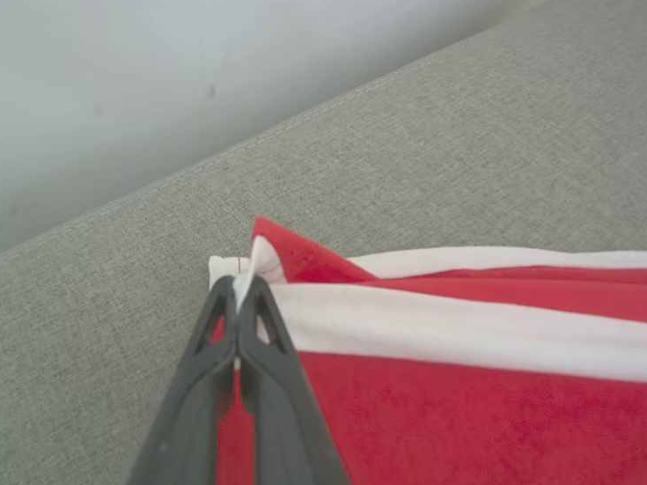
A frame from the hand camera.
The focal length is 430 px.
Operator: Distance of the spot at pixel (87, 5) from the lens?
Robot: 17.7 cm
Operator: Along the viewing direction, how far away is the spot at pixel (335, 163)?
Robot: 19.2 cm
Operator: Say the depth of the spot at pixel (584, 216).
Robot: 19.9 cm
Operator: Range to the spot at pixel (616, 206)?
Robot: 20.6 cm
